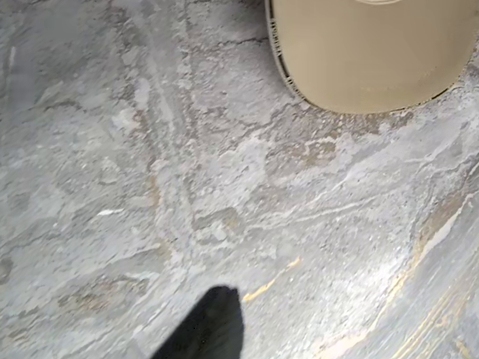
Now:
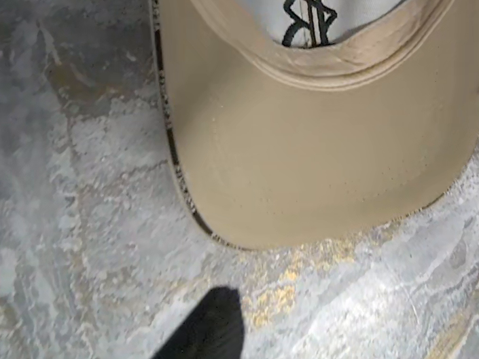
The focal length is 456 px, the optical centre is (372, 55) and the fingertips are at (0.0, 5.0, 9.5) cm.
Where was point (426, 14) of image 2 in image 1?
out of view
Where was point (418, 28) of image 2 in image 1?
out of view
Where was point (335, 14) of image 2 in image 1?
out of view
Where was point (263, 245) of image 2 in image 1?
[321, 107]
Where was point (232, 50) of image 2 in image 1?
out of view
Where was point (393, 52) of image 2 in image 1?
out of view
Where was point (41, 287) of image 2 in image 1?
[164, 109]
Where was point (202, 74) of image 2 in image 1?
out of view
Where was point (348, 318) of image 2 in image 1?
[373, 175]
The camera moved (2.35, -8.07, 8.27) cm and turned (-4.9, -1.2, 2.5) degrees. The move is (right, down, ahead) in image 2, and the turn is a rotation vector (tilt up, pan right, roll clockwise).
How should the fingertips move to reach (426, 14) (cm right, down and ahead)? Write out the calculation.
In image 1: out of view, so can't triangulate
Depth ≈ 26.9 cm
Right of the camera = (x − centre x) × depth / focal length = (426 − 372) × 26.9 / 456 = 3.2 cm
Down from the camera = (y − centre y) × depth / focal length = (14 − 55) × 26.9 / 456 = -2.4 cm
From the fingertips = (right, down, depth) − fingertips = (3.2, -2.4, 26.9) − (0.0, 5.0, 9.5) = (3.2, -7.4, 17.4) cm
Would the fingertips close on that exact spot? no
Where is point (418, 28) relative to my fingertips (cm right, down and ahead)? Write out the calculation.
In image 1: out of view, so can't triangulate
Depth ≈ 26.7 cm
Right of the camera = (x − centre x) × depth / focal length = (418 − 372) × 26.7 / 456 = 2.7 cm
Down from the camera = (y − centre y) × depth / focal length = (28 − 55) × 26.7 / 456 = -1.6 cm
From the fingertips = (right, down, depth) − fingertips = (2.7, -1.6, 26.7) − (0.0, 5.0, 9.5) = (2.7, -6.6, 17.2) cm
Would the fingertips close on that exact spot? no
